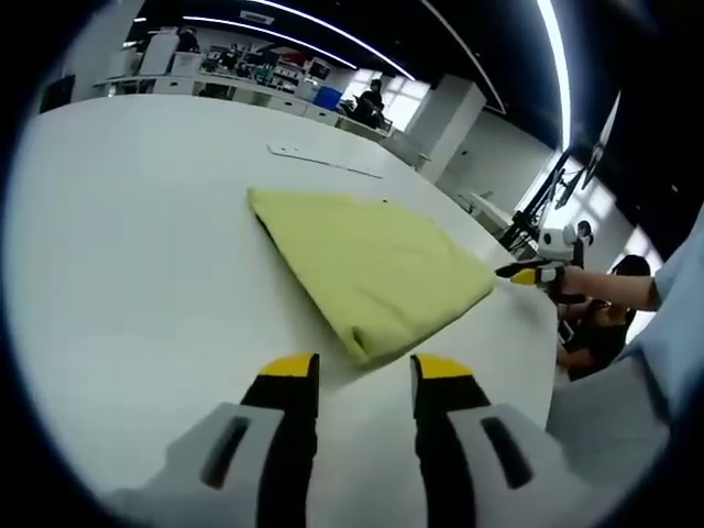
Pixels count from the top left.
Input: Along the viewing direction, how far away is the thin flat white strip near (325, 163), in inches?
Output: 17.2 in.
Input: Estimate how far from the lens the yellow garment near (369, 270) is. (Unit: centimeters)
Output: 21.5 cm.
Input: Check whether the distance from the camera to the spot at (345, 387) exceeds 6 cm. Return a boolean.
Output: True
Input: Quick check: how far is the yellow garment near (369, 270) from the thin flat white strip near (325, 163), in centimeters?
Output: 31.0 cm.
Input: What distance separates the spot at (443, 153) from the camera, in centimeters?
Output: 395.6 cm.
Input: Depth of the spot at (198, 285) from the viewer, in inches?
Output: 5.2 in.
